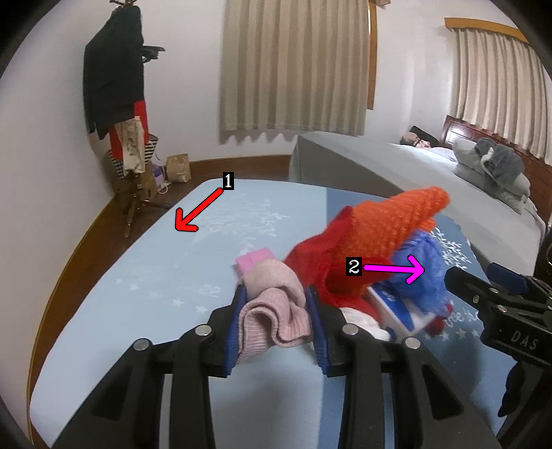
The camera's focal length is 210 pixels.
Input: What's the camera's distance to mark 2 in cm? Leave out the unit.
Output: 13.9
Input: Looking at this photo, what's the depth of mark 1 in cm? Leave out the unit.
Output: 29.5
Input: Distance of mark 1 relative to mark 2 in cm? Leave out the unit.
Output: 30.8
